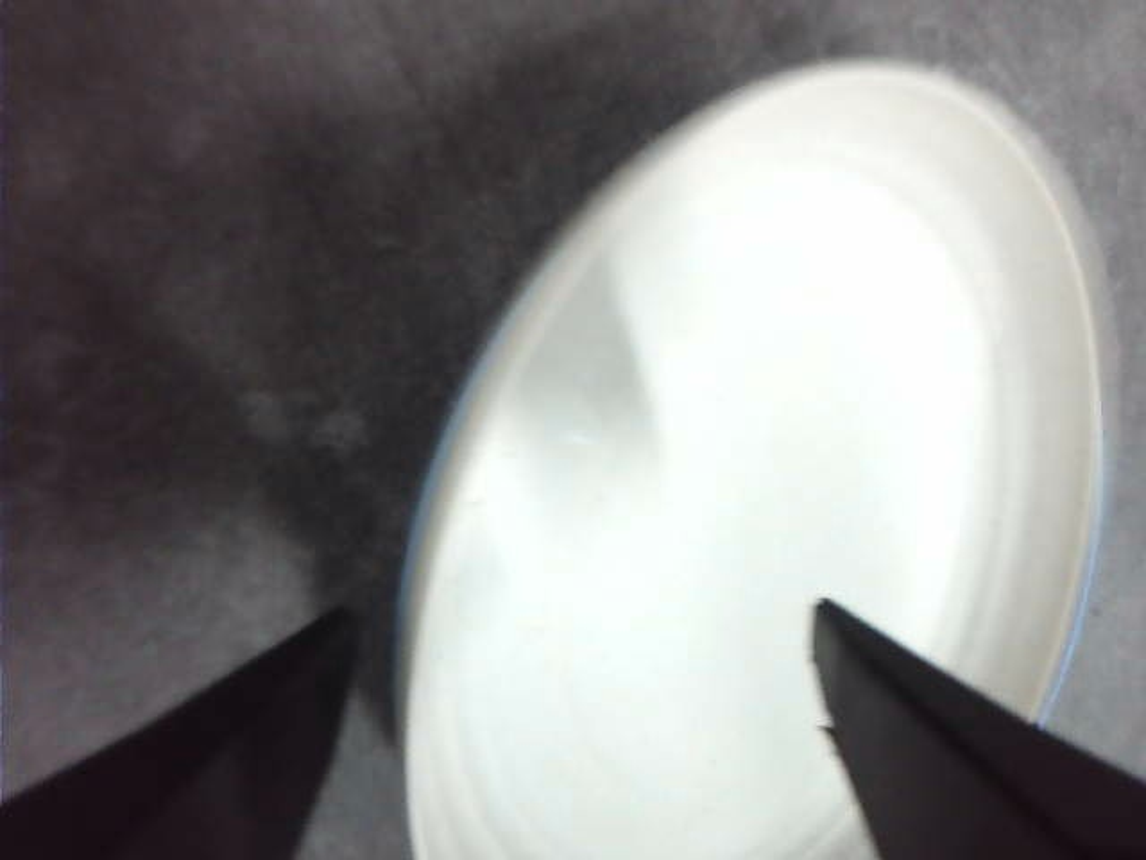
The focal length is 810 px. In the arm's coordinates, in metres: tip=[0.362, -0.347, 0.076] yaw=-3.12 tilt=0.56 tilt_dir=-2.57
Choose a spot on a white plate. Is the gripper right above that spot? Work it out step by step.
White plate: pixel (770, 447)
Going straight down, the gripper lands at: (513, 580)
Error right in the picture ≈ 0.065 m
Error up in the picture ≈ 0.021 m
Picture right, in the arm's axes = (cos(yaw), sin(yaw)) = (cos(-3.12), sin(-3.12)) = (-1.000, -0.022)
Picture up, in the arm's axes = (-sin(yaw), cos(yaw)) = (0.022, -1.000)
Move = error right · picture right + error up · picture up = 0.065 · (-1.000, -0.022) + 0.021 · (0.022, -1.000) = (-0.065, -0.022) m
Goal = tip + move = (0.362, -0.347) + (-0.065, -0.022) = (0.297, -0.369) m
Distance to move = √((-0.065)² + (-0.022)²) = 0.069 m
Lined up (within 0.02 m)? 0.069 ≥ 0.02, so no
